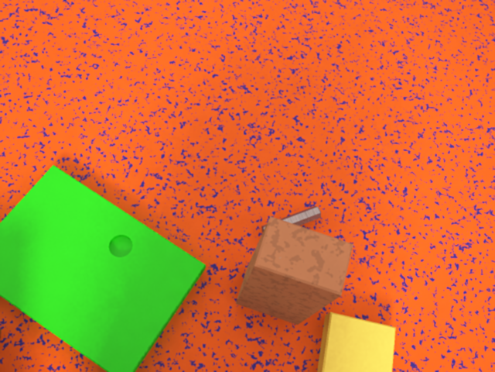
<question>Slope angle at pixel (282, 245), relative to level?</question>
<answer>Roughly 0°.</answer>
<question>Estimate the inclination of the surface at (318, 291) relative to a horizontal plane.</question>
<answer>Roughly 89°.</answer>
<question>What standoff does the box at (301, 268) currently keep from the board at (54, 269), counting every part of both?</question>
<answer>Roughly 0.8 inches.</answer>
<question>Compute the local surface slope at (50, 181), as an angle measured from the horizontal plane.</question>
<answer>Roughly 0°.</answer>
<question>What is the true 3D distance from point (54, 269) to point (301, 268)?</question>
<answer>Roughly 5.2 inches.</answer>
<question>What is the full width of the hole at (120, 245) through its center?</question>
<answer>Roughly 0.5 inches.</answer>
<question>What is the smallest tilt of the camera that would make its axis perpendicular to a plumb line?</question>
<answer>Roughly 66°.</answer>
